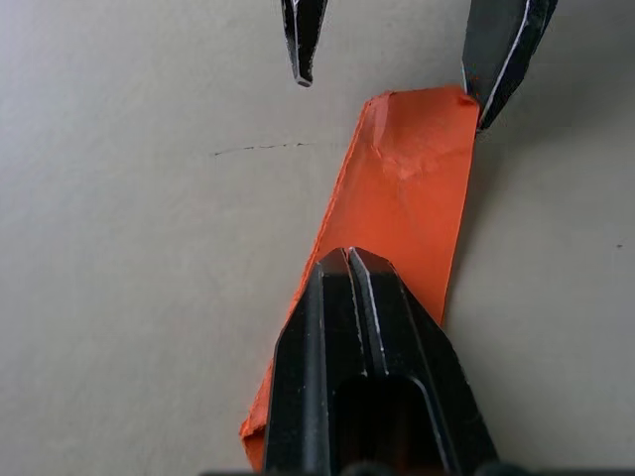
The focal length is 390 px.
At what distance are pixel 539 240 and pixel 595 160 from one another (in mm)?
37

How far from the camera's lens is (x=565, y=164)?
0.117m

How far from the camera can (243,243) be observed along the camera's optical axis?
0.108 m

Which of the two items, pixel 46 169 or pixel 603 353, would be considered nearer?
pixel 603 353

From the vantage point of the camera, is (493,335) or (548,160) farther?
(548,160)

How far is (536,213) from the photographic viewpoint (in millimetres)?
109

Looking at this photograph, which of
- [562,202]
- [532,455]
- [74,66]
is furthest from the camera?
[74,66]

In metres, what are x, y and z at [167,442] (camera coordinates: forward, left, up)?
(0.084, 0.032, -0.045)

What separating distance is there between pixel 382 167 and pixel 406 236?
0.93 inches

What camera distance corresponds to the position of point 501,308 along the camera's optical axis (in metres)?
0.096

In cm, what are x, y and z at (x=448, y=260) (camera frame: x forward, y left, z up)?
(10.3, -3.5, -0.6)

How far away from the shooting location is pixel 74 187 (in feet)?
0.398

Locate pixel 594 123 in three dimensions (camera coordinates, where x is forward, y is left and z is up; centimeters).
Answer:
(12.5, -9.0, 3.6)

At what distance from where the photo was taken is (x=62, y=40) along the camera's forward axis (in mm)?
162

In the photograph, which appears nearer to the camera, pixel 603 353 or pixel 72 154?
pixel 603 353

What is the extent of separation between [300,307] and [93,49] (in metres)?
0.151

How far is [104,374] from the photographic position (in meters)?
0.092

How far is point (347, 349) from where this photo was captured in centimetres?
6.1

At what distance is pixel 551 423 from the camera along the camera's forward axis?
0.083 meters

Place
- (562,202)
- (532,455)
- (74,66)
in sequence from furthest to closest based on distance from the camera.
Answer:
(74,66) > (562,202) > (532,455)

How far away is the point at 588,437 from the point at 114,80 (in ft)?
0.592
